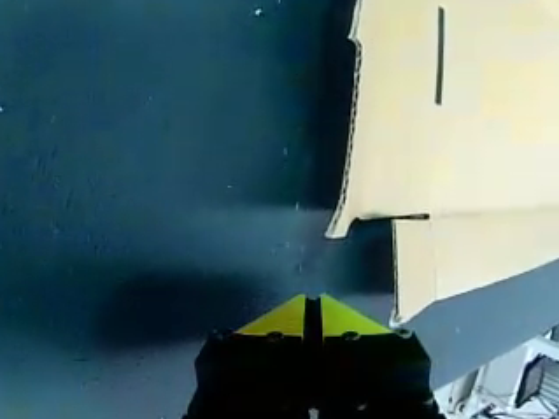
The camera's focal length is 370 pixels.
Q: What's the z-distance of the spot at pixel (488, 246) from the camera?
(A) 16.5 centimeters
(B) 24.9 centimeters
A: (A) 16.5 centimeters
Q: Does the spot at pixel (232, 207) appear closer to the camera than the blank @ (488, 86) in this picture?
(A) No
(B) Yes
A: (B) Yes
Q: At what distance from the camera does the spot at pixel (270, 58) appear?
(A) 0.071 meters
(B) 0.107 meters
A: (B) 0.107 meters
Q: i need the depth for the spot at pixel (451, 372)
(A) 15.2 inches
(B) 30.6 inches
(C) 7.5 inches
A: (C) 7.5 inches
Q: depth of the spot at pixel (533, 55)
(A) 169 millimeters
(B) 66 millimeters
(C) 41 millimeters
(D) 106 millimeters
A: (A) 169 millimeters
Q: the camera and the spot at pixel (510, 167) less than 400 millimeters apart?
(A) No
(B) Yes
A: (B) Yes
